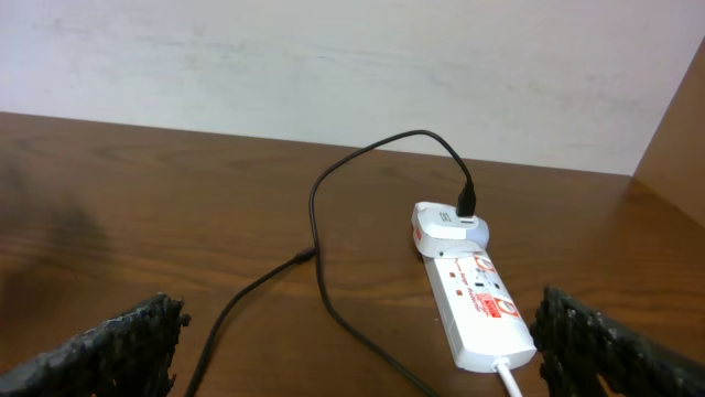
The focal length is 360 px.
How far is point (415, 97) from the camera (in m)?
0.588
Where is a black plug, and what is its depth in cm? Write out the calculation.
Position in the image: (466, 199)
Opposite edges: (464, 216), (469, 181)
Span in the image = √((469 − 464)² + (216 − 181)²) = 35 px
True span ≈ 3.6 cm
Distance from the camera = focal length × true span / span in the image = 360 × 3.6 / 35 = 37.0 cm
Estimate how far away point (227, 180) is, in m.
0.484
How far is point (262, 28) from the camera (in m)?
0.526
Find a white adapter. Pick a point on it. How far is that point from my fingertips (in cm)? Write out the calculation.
Where the fingertips would meet: at (348, 328), depth ≈ 9.5 cm
White adapter: at (490, 341), depth ≈ 27.1 cm
Forward = object depth − fingertip depth = 27.1 − 9.5 = 17.6 cm
Right of the fingertips ≈ 10.8 cm
Down from the fingertips ≈ 7.5 cm
Straight-line distance = √(forward² + right² + down²) = √(17.6² + 10.8² + 7.5²) = 22.0 cm
